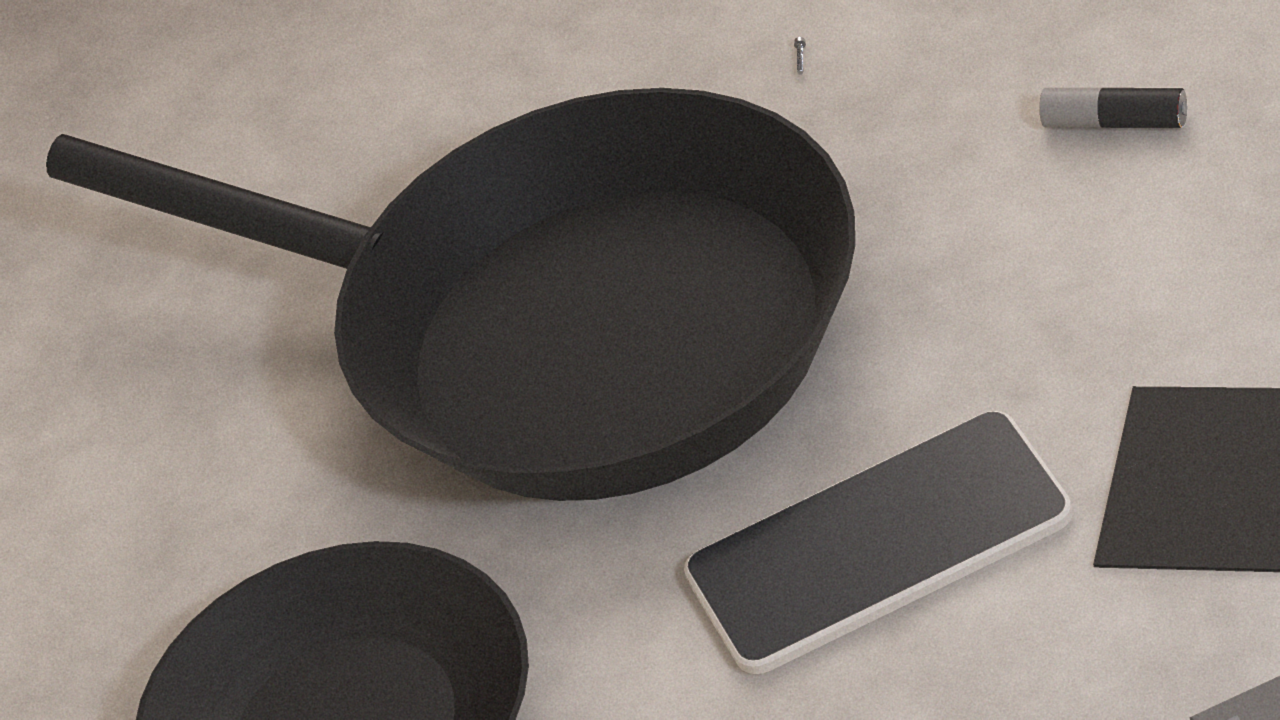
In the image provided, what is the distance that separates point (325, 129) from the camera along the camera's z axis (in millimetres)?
2085

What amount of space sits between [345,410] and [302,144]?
0.627 feet

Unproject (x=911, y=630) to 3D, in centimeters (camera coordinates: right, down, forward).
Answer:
(11.3, 11.2, 176.8)

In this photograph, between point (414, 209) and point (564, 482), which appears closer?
point (564, 482)

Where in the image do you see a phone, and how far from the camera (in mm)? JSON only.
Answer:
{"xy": [877, 541], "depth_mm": 1796}

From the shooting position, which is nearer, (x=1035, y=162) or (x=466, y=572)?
(x=466, y=572)

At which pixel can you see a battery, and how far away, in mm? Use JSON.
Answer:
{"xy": [1113, 107], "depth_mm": 1936}

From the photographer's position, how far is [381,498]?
6.228 feet

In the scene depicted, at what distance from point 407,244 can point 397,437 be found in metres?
0.14

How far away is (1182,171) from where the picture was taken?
1.92 meters

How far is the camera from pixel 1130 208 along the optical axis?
1.91 meters

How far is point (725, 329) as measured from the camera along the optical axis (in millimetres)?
1914

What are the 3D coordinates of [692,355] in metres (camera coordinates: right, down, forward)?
(0.023, -0.002, 1.907)

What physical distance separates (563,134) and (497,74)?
0.11 meters

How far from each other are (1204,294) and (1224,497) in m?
0.12

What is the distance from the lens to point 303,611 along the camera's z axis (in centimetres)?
184.4

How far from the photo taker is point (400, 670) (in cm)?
181.7

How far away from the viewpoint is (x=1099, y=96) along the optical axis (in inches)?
76.35

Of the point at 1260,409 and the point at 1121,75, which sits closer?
the point at 1260,409
